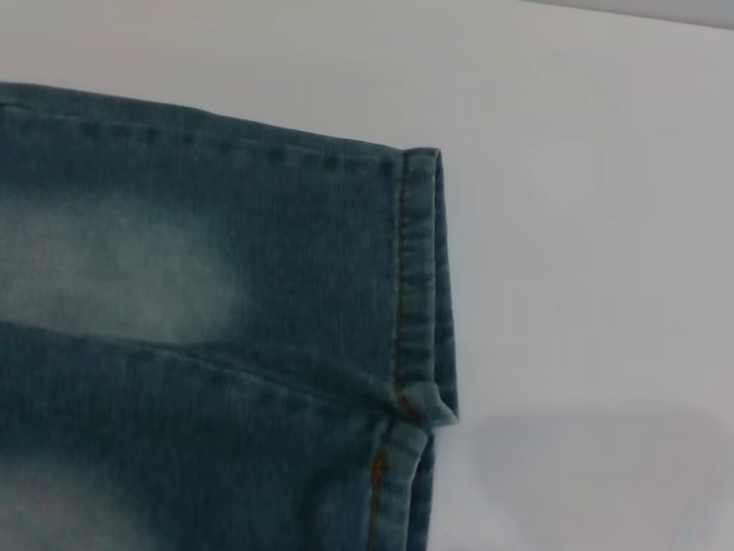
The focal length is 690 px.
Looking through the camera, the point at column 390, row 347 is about 312 millimetres away.
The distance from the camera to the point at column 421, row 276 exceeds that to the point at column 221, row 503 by 66 millimetres.
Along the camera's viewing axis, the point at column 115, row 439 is 268 millimetres out.
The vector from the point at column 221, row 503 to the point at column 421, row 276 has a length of 136 millimetres.
